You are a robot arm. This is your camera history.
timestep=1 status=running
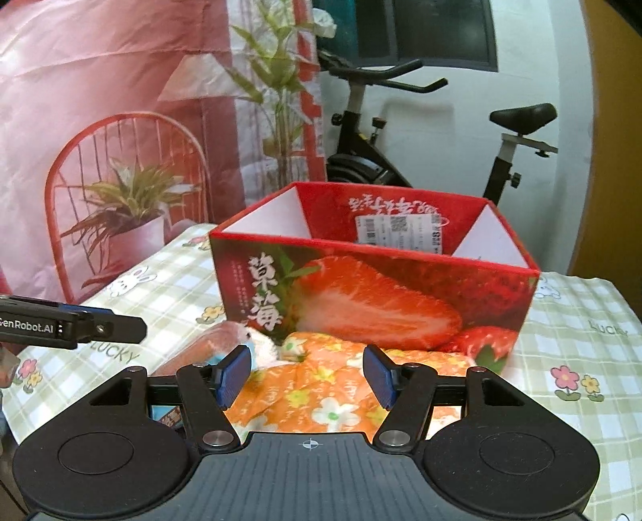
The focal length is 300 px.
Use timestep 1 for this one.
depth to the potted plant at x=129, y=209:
540 mm
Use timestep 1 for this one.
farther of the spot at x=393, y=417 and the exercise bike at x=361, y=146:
the exercise bike at x=361, y=146
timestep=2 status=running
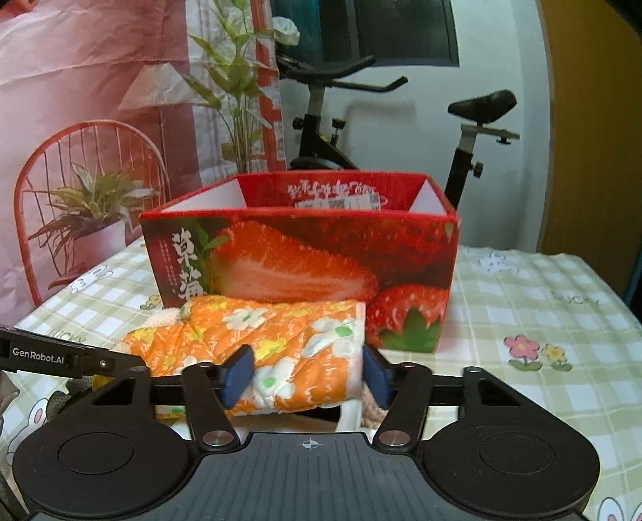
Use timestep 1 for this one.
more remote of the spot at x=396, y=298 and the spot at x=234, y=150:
the spot at x=234, y=150
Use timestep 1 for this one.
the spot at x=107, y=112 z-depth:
421 mm
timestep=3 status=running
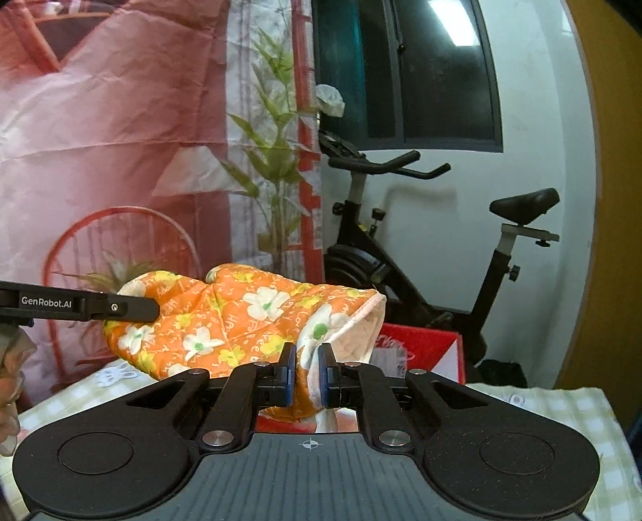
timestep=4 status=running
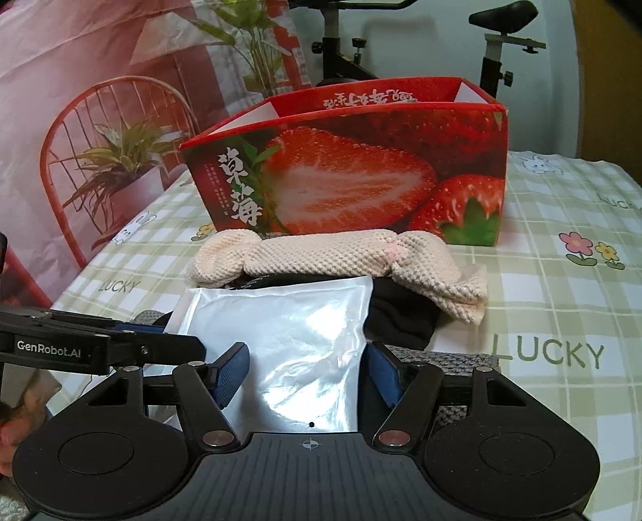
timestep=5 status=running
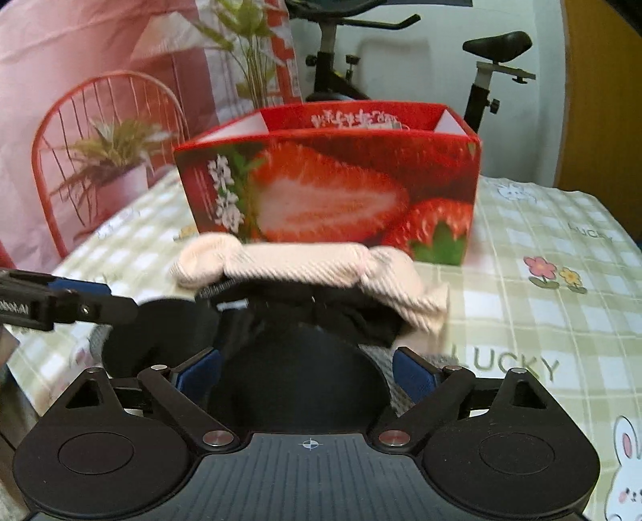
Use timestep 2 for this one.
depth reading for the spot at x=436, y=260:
210 mm
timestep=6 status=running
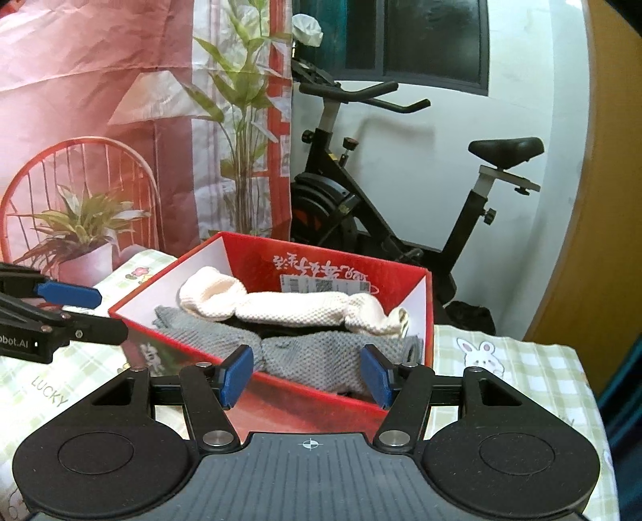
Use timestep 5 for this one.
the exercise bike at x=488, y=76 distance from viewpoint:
646 mm
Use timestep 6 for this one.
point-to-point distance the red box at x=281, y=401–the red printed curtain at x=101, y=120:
629 mm
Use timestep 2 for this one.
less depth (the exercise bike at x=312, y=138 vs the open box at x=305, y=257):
the open box
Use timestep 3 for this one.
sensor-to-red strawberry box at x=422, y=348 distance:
389 mm
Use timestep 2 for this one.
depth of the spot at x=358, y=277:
237 mm
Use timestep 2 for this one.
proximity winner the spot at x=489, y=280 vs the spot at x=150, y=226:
the spot at x=150, y=226
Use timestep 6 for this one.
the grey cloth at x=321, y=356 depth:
251 mm
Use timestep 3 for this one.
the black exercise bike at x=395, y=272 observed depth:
1061 mm
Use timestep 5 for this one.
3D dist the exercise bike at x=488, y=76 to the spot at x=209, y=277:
991 mm
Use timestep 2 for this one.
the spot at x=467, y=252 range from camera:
450 mm
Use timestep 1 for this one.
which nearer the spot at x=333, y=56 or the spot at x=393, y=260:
the spot at x=393, y=260
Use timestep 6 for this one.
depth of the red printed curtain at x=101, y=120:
442 mm
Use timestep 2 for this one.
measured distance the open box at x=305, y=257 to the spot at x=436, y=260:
103 mm
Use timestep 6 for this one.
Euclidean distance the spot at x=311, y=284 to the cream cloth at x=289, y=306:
109 mm
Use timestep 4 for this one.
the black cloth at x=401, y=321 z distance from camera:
185 mm
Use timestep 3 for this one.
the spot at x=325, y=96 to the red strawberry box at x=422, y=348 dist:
1407 mm
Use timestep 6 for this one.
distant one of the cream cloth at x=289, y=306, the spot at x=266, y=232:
the spot at x=266, y=232
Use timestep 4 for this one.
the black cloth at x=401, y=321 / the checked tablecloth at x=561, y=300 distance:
137 mm
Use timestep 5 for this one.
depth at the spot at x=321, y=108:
408 mm
